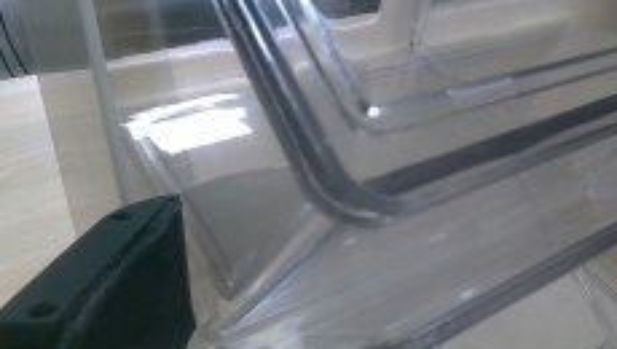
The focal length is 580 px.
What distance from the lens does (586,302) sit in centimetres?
30.3

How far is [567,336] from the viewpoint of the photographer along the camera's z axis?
11.26 inches

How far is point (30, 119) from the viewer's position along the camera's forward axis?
38.7cm

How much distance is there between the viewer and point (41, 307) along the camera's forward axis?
0.070 meters

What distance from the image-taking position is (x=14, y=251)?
0.304 meters

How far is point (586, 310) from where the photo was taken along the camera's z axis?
0.300 meters

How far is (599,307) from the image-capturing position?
0.291 metres
